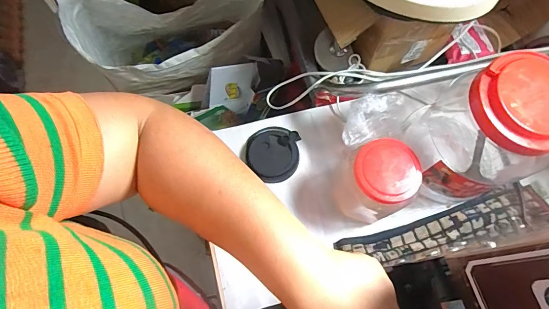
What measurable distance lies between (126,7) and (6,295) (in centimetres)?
75.2

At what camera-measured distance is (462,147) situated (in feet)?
1.972

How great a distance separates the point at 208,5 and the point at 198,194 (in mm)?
741

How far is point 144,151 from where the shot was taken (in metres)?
0.276

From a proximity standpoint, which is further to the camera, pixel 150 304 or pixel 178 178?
pixel 178 178

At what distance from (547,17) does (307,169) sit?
1.928 feet

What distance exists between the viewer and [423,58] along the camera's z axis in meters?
0.651

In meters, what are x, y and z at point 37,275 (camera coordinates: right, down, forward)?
(-0.131, 0.067, 0.188)

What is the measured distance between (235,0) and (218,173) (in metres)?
0.763

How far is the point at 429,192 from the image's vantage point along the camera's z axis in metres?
0.537

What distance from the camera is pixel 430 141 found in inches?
23.78

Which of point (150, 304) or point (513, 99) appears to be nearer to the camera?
point (150, 304)

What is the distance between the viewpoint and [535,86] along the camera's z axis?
1.275ft

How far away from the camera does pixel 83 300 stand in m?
0.201

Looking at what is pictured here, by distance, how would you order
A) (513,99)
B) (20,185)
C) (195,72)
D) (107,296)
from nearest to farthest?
(20,185)
(107,296)
(513,99)
(195,72)

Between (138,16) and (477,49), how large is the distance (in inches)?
29.03

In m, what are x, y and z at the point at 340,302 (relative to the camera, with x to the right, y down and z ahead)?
(0.048, 0.107, 0.248)

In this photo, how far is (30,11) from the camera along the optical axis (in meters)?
1.541

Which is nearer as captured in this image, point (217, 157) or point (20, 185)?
point (20, 185)

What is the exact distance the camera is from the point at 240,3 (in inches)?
36.33

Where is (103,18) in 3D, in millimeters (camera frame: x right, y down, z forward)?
(-427, -341, 850)

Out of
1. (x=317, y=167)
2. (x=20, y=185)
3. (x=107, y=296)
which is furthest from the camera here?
(x=317, y=167)

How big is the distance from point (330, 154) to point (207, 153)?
13.14 inches
